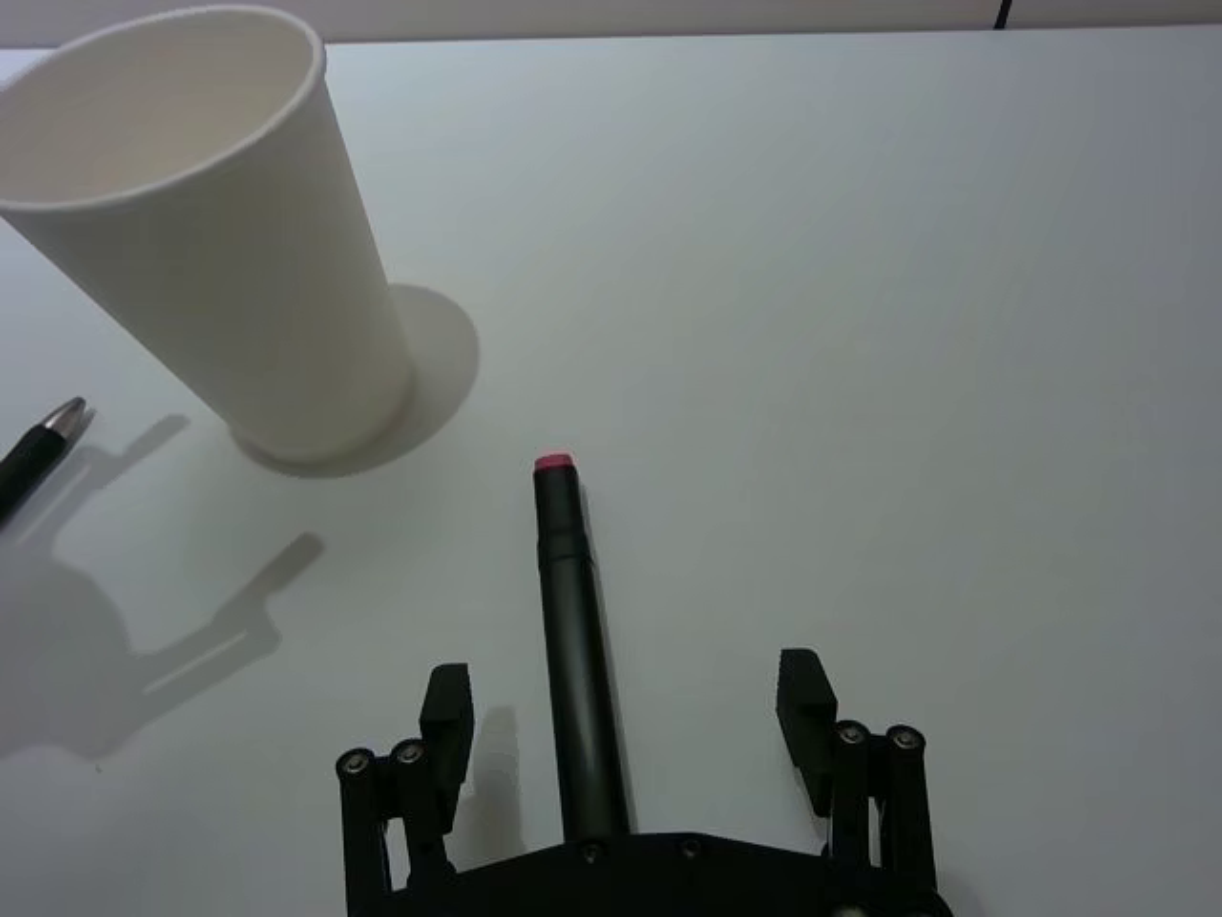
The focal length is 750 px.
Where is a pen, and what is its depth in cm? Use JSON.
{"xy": [575, 633], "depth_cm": 20.1}
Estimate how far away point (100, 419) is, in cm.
28.0
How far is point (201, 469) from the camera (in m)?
0.264
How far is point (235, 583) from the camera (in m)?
0.239
